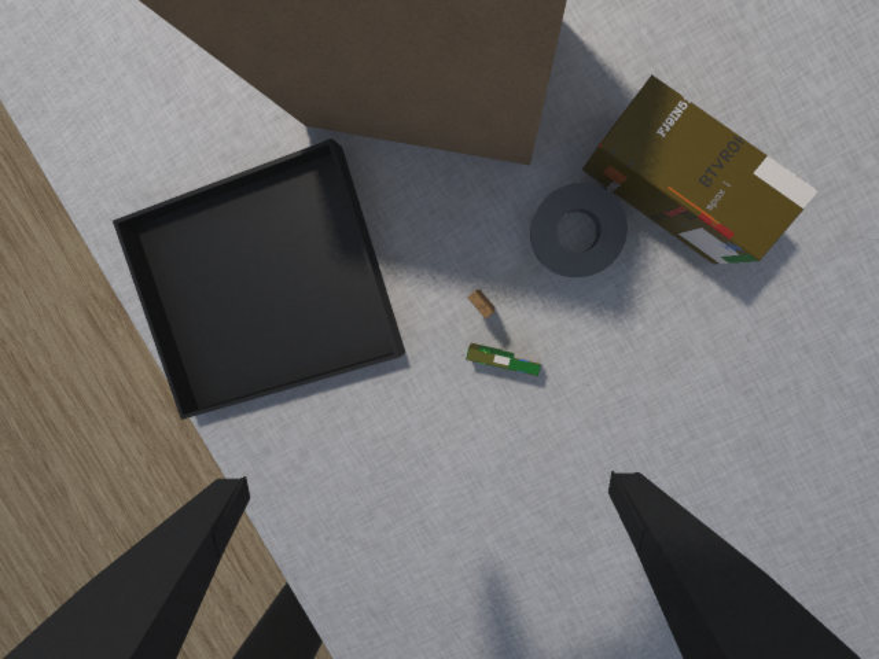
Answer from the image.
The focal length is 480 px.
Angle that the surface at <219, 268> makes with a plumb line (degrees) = 90
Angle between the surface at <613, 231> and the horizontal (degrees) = 0
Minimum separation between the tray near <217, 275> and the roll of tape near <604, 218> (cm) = 12.3
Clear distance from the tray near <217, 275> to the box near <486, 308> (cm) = 6.7
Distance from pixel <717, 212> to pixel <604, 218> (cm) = 7.5
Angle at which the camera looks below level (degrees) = 80
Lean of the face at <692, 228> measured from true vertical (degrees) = 0
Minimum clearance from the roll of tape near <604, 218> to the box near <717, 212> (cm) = 0.6
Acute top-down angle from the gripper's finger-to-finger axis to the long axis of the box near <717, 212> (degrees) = 37
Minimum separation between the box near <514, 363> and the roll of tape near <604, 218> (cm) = 6.7
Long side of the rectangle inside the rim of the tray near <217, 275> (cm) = 19.3
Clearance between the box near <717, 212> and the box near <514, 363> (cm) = 13.5
